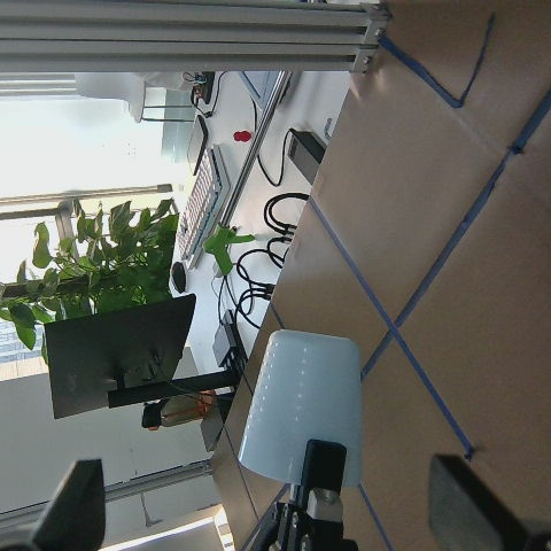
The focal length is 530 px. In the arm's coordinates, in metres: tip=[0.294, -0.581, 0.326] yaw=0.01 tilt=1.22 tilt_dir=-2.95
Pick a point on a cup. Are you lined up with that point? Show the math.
Cup: at (302, 402)
Spot straight below the gripper: right of the image
Offset right in the image ≈ -0.123 m
Offset up in the image ≈ -0.060 m
Image right, in the arm's axes = (cos(yaw), sin(yaw)) = (cos(0.01), sin(0.01)) = (1.000, 0.010)
Image up, in the arm's axes = (-sin(yaw), cos(yaw)) = (-0.010, 1.000)
Move = offset right * image right + offset up * image up = -0.123 * (1.000, 0.010) + (-0.060) * (-0.010, 1.000) = (-0.122, -0.061) m
Goal = tip + move = (0.294, -0.581) + (-0.122, -0.061) = (0.172, -0.642) m
Distance to move = sqrt((-0.122)^2 + (-0.061)^2) = 0.136 m
Lined up (within 0.02 m)? 0.136 >= 0.02, so no
